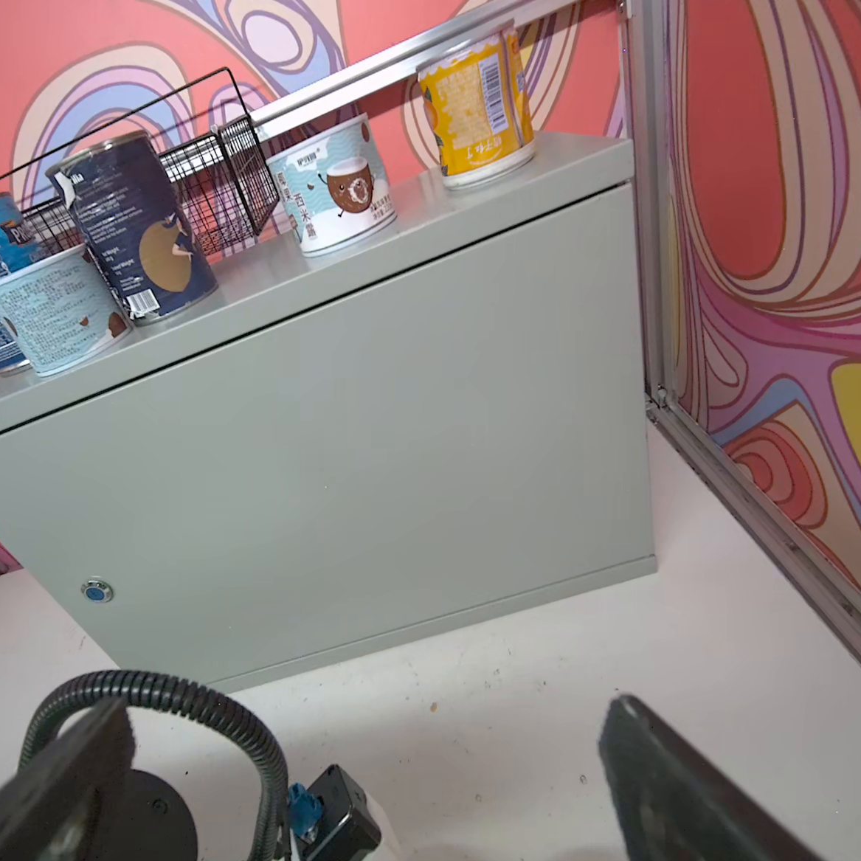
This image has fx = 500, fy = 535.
**Question:** Can you tell whether the yellow can seen at (471,84) is broader than 6 inches?
**Answer:** no

